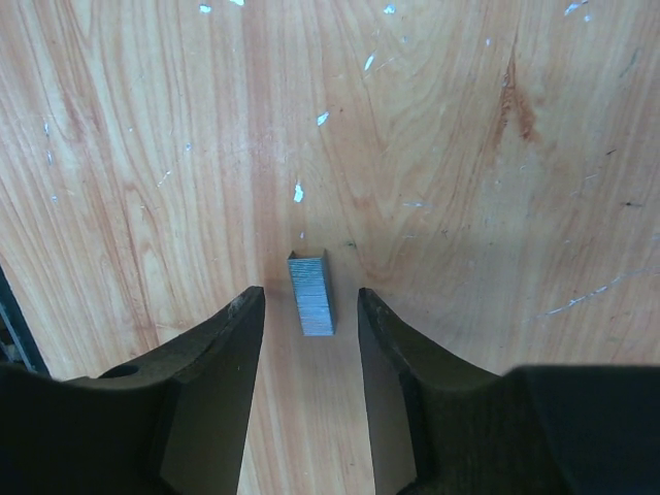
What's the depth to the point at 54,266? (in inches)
Depth: 6.7 in.

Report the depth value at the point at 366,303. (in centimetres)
It's roughly 12.6 cm from the lens.

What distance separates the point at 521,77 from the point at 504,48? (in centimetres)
Somewhere around 0.9 cm.

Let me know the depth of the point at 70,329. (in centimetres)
Approximately 18.7 cm.

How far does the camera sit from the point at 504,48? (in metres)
Roughly 0.108 m from the viewpoint.

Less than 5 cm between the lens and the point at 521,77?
no

